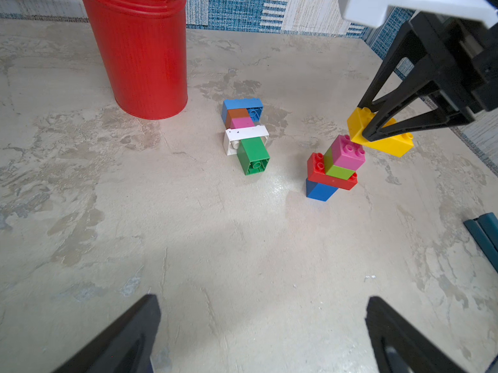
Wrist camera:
Suppose you drive the end effector forward by 40 centimetres. Would you still come up short of the cup @ (x=140, y=57)?
[A] Yes
[B] No
B
How much further along its pointing direction must the tool tip go to reach the level of the yellow brick @ (x=388, y=145)?
[A] 16.8 centimetres
[B] 34.7 centimetres
A
Determine the vertical component, in the gripper camera image, of the cup @ (x=140, y=57)'s offset from the gripper's pointing line.
[A] down by 9.8 centimetres
[B] up by 9.8 centimetres
B
To grab the cup @ (x=140, y=57), do I steer left or right?
[A] right
[B] left
B
I need to point straight at the yellow brick @ (x=388, y=145). How much left/right, how much up/down?
[A] left by 13.6 centimetres, up by 1.6 centimetres
[B] right by 13.6 centimetres, up by 1.6 centimetres
B
